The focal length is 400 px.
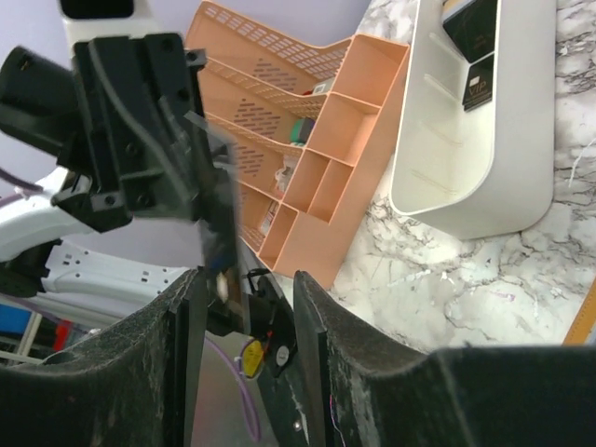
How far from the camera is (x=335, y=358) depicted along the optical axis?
0.234ft

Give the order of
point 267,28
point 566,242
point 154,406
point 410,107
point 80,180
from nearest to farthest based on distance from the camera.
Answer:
point 154,406
point 566,242
point 80,180
point 410,107
point 267,28

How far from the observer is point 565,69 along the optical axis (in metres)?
0.36

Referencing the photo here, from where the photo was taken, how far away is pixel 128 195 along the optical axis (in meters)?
0.23

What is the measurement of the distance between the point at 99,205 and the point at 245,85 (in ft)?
1.78

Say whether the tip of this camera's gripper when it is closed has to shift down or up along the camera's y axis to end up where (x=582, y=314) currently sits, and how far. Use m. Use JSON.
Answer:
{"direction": "down", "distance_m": 0.040}

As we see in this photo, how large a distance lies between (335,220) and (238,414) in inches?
13.53

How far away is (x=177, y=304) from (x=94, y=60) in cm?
17.3

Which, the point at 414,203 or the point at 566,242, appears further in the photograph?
the point at 414,203

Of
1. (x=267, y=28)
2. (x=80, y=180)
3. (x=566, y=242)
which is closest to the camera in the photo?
(x=566, y=242)

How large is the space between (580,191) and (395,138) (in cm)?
24.2

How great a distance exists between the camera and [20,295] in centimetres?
49.2

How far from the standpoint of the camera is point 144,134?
0.20m

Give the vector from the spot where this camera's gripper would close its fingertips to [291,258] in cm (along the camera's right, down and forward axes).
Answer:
(0.8, 2.4, 36.2)

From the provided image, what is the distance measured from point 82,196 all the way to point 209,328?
304 millimetres

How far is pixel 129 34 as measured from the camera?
0.759 ft

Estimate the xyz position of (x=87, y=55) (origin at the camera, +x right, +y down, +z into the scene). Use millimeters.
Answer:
(-117, -94, 214)

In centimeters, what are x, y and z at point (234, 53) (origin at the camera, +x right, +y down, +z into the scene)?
(-11.7, -30.9, 72.6)

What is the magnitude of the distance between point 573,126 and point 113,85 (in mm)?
345

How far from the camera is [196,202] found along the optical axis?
0.590 ft

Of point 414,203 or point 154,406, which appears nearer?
point 154,406

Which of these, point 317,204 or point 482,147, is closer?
point 482,147

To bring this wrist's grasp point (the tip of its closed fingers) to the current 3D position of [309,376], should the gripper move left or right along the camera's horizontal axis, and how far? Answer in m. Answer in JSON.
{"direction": "right", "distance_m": 0.021}

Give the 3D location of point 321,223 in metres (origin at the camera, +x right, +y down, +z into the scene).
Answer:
(0.029, 0.001, 0.515)

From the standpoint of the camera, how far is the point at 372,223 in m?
0.52

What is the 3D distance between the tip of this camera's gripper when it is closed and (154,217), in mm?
101

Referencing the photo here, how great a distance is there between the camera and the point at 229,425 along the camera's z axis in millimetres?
615
